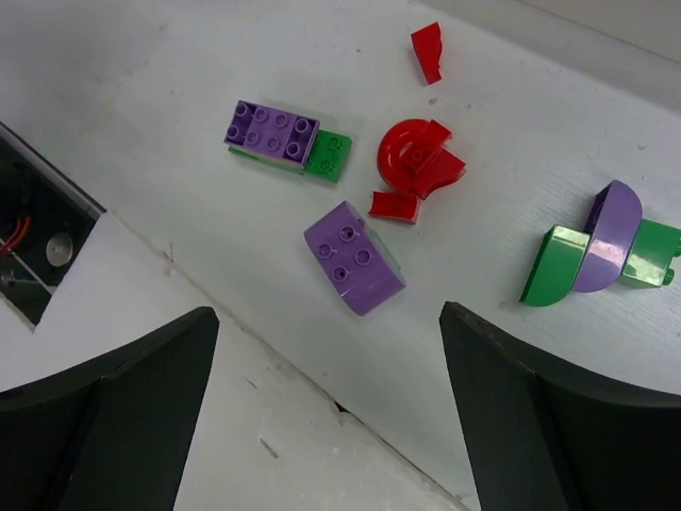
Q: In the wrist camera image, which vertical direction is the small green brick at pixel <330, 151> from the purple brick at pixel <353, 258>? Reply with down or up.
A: up
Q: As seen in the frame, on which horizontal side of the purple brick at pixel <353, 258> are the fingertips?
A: left
